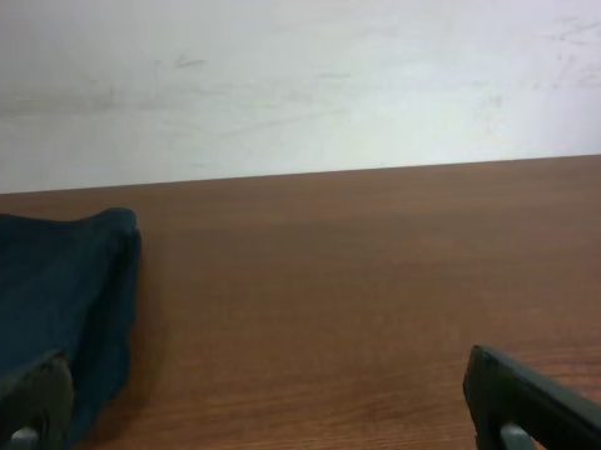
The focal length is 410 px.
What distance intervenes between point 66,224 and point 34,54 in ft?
0.842

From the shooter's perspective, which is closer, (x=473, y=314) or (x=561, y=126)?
(x=473, y=314)

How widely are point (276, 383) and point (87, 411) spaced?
128mm

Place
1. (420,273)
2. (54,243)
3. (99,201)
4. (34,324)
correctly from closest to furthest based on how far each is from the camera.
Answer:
(34,324) < (54,243) < (420,273) < (99,201)

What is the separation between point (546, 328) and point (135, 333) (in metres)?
0.348

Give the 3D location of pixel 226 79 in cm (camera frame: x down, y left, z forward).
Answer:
(-20.2, 10.4, 55.6)

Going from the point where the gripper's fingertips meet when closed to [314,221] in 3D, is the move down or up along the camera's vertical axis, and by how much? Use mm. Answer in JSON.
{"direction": "up", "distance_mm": 38}

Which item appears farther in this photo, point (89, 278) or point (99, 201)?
point (99, 201)

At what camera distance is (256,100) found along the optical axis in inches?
22.72

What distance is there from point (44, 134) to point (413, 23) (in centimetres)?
53.7

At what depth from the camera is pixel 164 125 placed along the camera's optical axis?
570mm

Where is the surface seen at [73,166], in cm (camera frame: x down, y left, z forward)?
(-8.6, 33.5, 57.4)

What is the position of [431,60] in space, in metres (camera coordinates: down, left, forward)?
(-0.235, -0.185, 0.593)

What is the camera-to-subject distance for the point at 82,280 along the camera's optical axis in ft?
1.004

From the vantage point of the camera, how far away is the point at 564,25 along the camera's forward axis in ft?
1.973

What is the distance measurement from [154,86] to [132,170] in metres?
0.130

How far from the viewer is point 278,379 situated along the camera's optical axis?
30.1cm

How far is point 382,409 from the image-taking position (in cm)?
28.3

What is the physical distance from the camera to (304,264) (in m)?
0.430

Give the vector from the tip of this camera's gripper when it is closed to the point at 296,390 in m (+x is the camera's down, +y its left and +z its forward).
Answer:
(0.086, -0.004, 0.198)

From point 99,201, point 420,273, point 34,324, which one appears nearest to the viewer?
point 34,324

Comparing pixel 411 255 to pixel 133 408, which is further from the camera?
pixel 411 255

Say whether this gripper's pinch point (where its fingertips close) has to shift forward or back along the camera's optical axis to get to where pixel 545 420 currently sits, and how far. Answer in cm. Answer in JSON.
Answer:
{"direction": "back", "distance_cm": 2.3}

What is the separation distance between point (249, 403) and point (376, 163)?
46.0 centimetres

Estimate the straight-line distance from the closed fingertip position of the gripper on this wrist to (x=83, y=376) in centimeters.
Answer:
20.9

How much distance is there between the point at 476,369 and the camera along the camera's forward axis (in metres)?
0.094

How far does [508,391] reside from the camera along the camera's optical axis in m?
0.082
